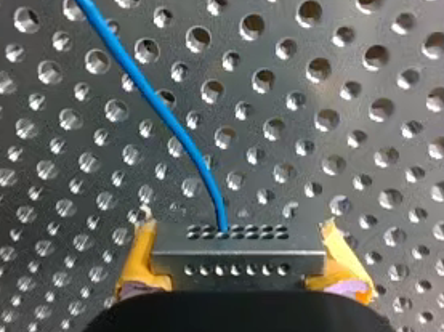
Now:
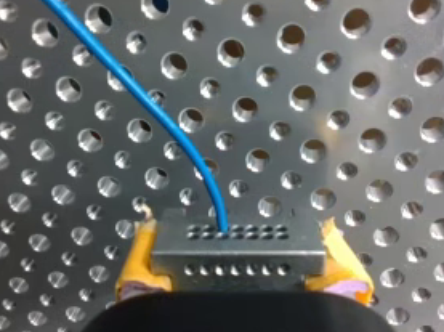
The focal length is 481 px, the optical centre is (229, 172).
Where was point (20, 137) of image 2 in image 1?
[7, 116]
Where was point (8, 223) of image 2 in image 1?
out of view
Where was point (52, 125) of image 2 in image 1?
[36, 106]
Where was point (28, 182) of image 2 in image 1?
[14, 158]
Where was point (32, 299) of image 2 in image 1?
[22, 266]
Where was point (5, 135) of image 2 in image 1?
out of view
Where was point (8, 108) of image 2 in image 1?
out of view
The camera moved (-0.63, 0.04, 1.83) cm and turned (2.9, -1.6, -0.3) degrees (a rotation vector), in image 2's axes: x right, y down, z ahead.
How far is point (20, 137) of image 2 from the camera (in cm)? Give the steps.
In image 1: (7, 116)
Lens distortion: small
Without the rotation = (7, 116) rotated by (-2.9, 1.6, 0.3) degrees = (24, 140)
Shift in x = 24 - 20 = 4 px, too small to triangulate
Depth ≈ 18.4 cm
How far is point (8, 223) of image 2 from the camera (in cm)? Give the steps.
In image 1: out of view, so can't triangulate
Depth ≈ 20.7 cm
